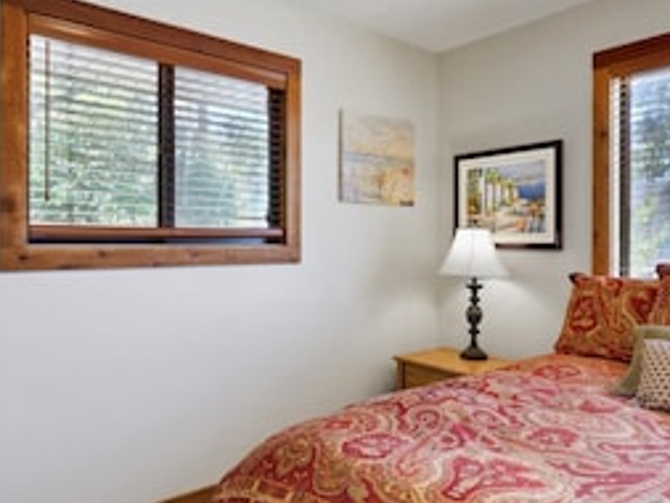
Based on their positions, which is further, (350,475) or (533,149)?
(533,149)

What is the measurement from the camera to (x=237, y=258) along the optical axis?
2.74 meters

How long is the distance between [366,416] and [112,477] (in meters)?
1.37

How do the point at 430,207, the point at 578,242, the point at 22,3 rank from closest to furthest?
the point at 22,3 < the point at 578,242 < the point at 430,207

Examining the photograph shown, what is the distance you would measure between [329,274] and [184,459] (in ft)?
3.94

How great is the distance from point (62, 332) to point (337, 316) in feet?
4.75

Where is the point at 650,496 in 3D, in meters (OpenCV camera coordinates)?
(0.59, 0.47, 1.12)

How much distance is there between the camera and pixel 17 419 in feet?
6.88

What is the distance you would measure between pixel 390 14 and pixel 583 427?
7.74 feet

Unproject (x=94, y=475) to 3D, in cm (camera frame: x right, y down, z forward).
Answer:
(-100, 92, 228)

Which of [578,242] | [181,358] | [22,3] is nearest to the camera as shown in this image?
[22,3]

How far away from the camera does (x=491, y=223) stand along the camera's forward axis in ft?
11.1

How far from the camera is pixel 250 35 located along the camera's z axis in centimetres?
281

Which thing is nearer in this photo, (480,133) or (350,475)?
(350,475)

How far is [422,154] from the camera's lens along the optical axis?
362cm

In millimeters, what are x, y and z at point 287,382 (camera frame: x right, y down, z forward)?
(-261, 684, 2952)

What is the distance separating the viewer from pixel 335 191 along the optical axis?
10.4 feet

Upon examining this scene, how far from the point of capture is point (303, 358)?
3015mm

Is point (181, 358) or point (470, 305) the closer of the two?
point (181, 358)

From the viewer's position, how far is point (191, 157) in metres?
2.69

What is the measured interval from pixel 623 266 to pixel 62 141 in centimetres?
264

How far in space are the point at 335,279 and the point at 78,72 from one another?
1592 millimetres

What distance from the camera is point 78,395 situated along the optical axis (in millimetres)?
2253
